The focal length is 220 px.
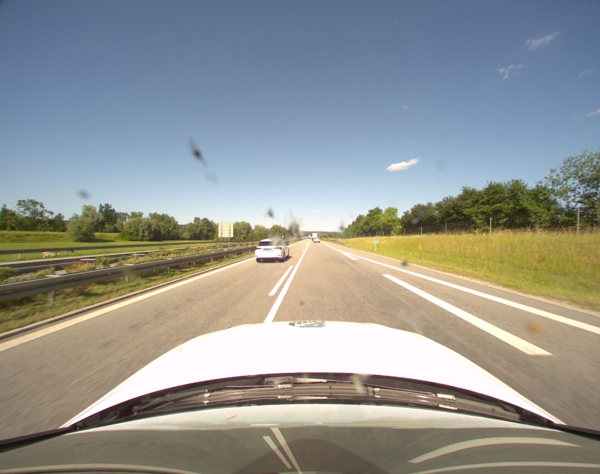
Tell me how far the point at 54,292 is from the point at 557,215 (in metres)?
50.6

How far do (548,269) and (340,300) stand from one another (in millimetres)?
9493

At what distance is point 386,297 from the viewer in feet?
18.1

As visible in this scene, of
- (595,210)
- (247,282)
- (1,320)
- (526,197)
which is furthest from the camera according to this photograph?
(526,197)

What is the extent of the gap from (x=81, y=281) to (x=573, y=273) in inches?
592

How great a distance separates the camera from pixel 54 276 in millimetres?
5105

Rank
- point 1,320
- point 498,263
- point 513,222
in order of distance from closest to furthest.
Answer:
1. point 1,320
2. point 498,263
3. point 513,222

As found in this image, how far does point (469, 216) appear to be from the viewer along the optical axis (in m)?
46.4

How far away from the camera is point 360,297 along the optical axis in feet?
18.2

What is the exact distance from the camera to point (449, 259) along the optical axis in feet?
48.1

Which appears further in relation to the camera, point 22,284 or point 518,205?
point 518,205

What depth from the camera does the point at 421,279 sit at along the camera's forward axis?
783cm

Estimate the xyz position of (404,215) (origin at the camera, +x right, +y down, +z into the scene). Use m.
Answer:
(32.49, -6.33, 72.84)

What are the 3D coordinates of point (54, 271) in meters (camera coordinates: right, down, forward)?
(-5.82, 0.82, 5.23)

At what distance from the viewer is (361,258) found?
15.5m

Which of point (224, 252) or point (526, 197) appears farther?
point (526, 197)

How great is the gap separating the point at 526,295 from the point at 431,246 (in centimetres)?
1493

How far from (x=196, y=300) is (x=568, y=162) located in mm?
51361

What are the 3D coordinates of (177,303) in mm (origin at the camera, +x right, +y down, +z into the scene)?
(-2995, 1591, 5314)

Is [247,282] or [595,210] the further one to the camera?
[595,210]

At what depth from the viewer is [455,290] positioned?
20.1 ft

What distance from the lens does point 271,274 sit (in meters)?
9.48

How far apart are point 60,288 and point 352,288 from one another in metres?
6.96
